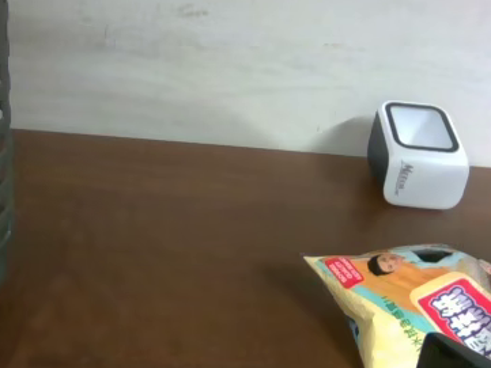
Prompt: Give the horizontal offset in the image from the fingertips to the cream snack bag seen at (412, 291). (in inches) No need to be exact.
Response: 6 right

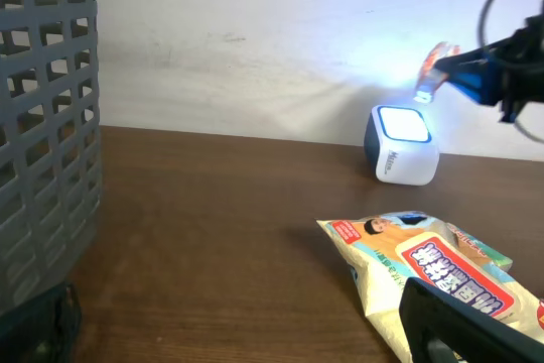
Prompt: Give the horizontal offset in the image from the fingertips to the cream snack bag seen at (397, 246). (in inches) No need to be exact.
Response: 6 right

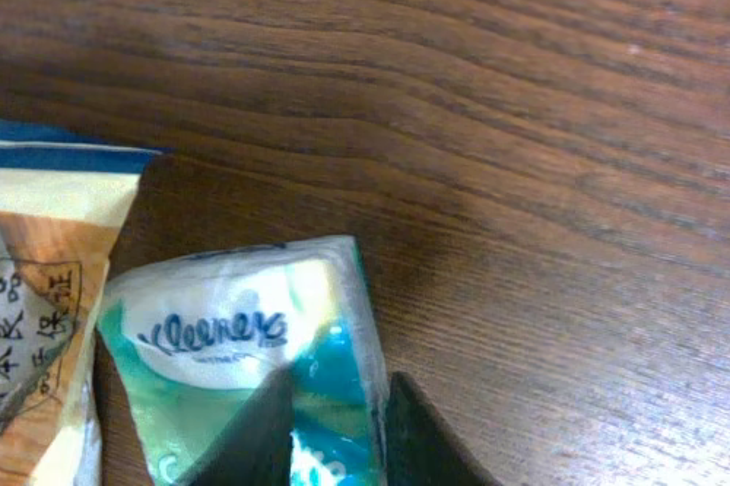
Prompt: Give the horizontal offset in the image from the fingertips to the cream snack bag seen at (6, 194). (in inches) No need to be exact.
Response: 2 left

